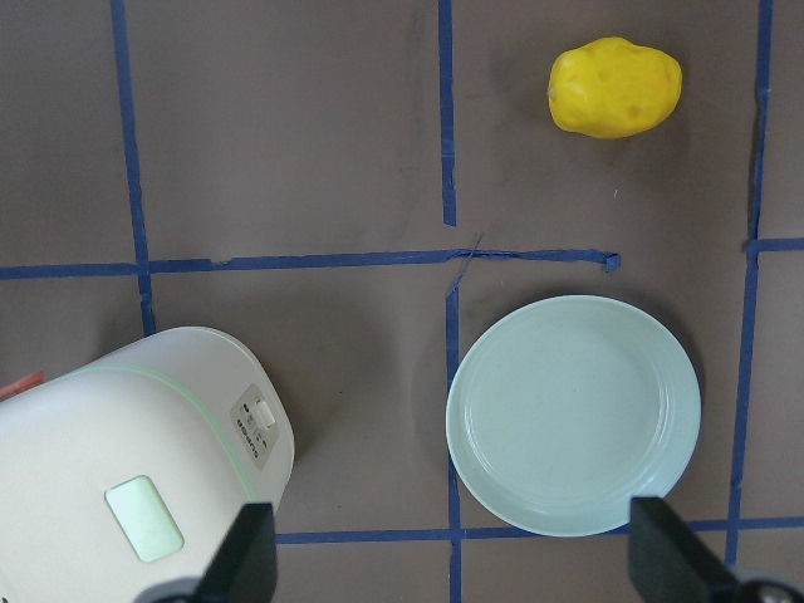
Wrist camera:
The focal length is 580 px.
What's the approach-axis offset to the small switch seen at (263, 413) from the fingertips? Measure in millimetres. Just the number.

230

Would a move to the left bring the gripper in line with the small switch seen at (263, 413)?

Yep.

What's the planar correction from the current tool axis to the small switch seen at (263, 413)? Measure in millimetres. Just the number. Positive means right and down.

-108, 44

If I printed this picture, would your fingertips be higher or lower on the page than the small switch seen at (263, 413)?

Lower.

